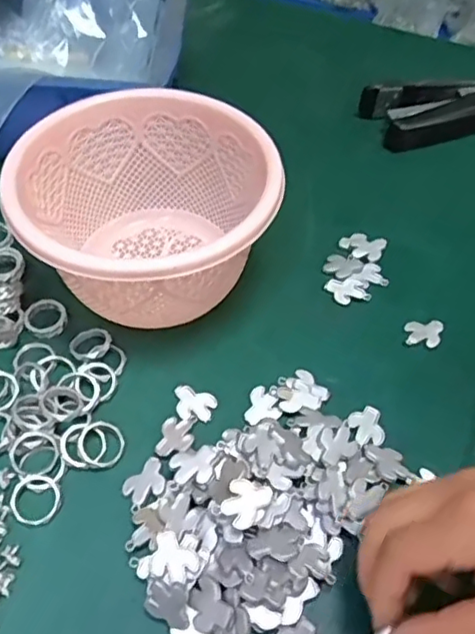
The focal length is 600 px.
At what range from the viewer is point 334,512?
0.296 meters

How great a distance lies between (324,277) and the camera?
0.399m

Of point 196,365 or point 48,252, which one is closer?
point 48,252

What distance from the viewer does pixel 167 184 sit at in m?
0.413

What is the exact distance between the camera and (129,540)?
289 mm

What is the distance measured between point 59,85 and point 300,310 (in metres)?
0.220

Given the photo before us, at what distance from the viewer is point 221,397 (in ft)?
1.123

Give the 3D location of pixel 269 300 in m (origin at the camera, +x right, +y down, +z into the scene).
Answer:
(0.020, -0.010, 0.377)

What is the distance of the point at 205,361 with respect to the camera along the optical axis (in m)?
0.350

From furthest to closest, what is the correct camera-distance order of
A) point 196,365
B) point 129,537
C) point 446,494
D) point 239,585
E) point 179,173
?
1. point 179,173
2. point 196,365
3. point 129,537
4. point 239,585
5. point 446,494

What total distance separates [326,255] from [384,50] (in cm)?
27.7

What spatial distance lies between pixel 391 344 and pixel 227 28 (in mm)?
385

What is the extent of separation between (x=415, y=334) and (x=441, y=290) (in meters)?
0.043

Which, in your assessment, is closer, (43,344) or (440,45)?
(43,344)

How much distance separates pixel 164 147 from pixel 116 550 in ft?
0.809

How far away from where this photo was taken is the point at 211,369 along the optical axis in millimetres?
348

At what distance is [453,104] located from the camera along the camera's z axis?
0.490 m

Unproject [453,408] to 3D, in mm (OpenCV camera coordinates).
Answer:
(124, 52, 344)

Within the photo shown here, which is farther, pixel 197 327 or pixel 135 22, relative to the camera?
pixel 135 22

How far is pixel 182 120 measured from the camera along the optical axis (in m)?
0.378

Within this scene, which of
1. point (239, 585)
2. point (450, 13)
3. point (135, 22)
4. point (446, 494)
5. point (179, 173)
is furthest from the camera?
point (450, 13)

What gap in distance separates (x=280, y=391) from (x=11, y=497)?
151 mm

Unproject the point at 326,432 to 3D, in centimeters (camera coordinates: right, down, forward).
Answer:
(4.7, 6.1, 31.8)
